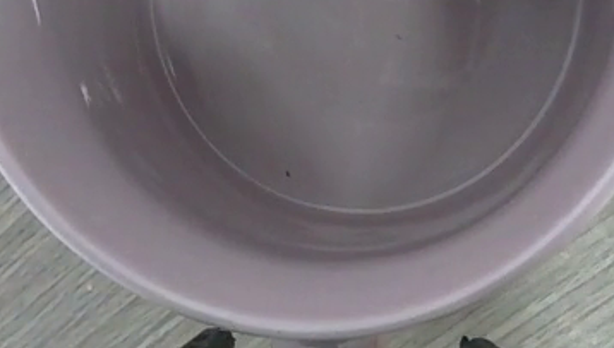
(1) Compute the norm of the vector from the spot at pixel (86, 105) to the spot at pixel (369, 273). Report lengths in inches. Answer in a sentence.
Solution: A string stretched from the spot at pixel (86, 105) to the spot at pixel (369, 273) would measure 2.0 inches.
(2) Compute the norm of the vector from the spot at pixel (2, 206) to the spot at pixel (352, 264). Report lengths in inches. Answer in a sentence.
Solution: A string stretched from the spot at pixel (2, 206) to the spot at pixel (352, 264) would measure 4.8 inches.
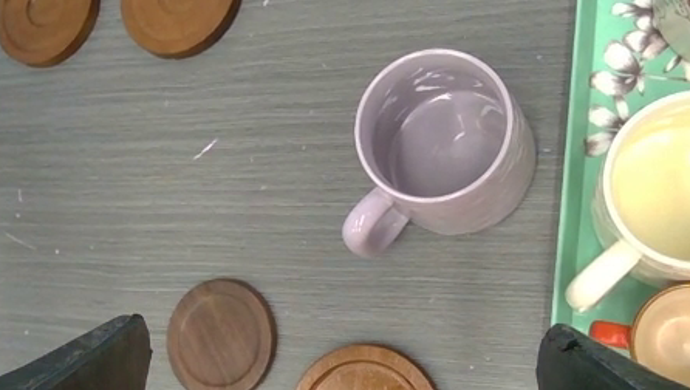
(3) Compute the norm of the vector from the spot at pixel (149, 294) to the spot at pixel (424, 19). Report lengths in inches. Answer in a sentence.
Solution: A string stretched from the spot at pixel (149, 294) to the spot at pixel (424, 19) would measure 11.6 inches.
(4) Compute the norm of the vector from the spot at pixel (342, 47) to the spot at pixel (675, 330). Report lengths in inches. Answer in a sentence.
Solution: A string stretched from the spot at pixel (342, 47) to the spot at pixel (675, 330) would measure 11.7 inches.
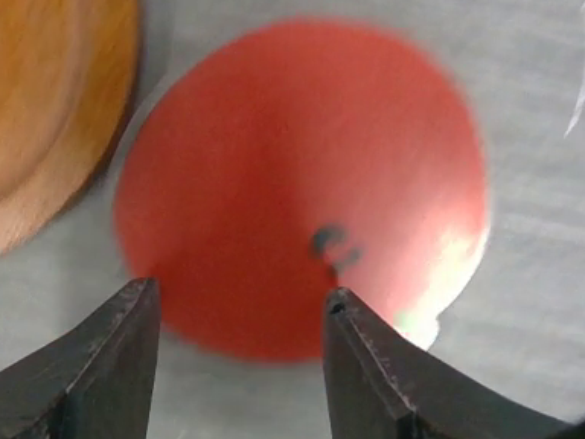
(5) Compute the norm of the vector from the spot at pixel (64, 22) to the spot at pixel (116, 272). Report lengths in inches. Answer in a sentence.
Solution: A string stretched from the spot at pixel (64, 22) to the spot at pixel (116, 272) would measure 2.2 inches.
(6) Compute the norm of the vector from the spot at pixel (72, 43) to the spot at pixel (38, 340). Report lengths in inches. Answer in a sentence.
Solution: A string stretched from the spot at pixel (72, 43) to the spot at pixel (38, 340) would measure 2.7 inches.
